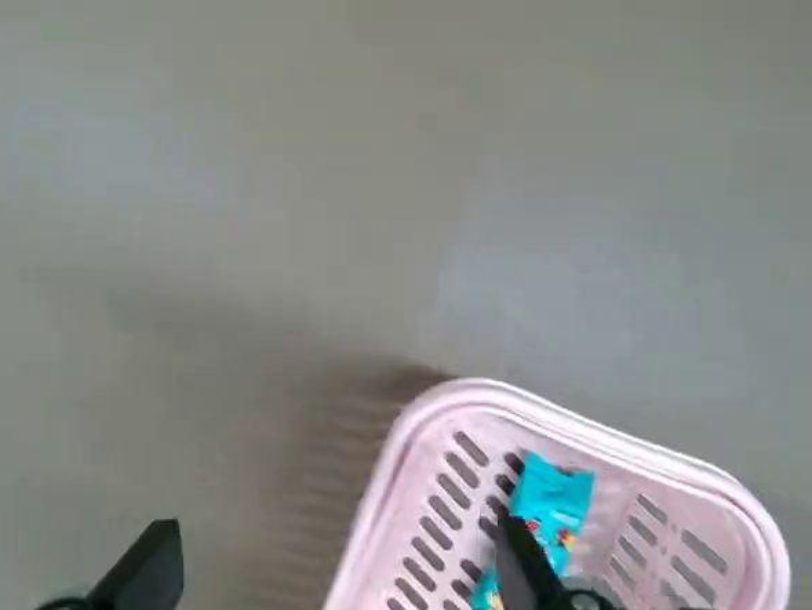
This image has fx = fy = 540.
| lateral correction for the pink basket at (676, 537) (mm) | right by 191 |
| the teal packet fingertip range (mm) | 268 |
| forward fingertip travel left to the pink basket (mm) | 156 |
